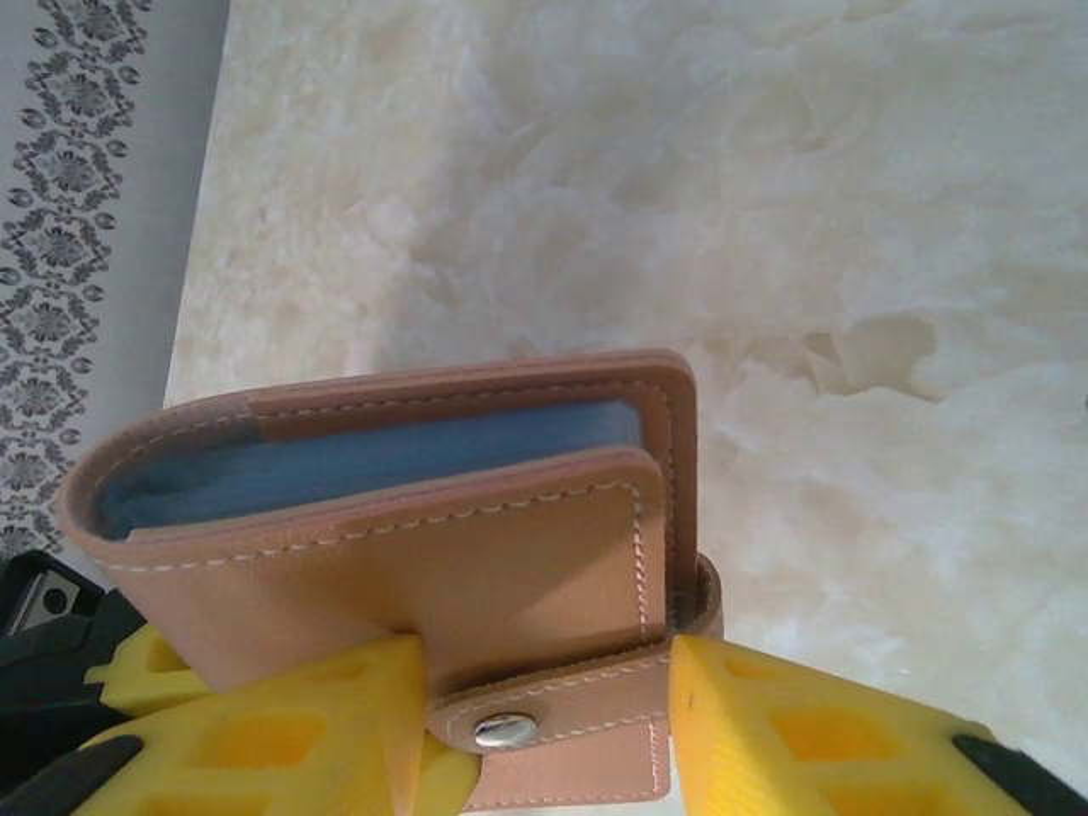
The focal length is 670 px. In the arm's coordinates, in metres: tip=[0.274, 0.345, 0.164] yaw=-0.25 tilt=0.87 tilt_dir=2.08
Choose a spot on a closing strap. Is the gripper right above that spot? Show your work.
Closing strap: pixel (561, 723)
Spot straight below the gripper: (548, 667)
Gap right in the picture ≈ -0.006 m
Gap up in the picture ≈ -0.012 m
Picture right, in the arm's axes = (cos(yaw), sin(yaw)) = (cos(-0.25), sin(-0.25)) = (0.969, -0.247)
Picture up, in the arm's axes = (-sin(yaw), cos(yaw)) = (0.247, 0.969)
Move = gap right × picture right + gap up × picture up = -0.006 × (0.969, -0.247) + (-0.012) × (0.247, 0.969) = (-0.009, -0.010) m
New position = tip + move = (0.274, 0.345) + (-0.009, -0.010) = (0.265, 0.335) m
Distance to move = √((-0.009)² + (-0.010)²) = 0.013 m
Lined up (within 0.02 m)? 0.013 < 0.02, so yes
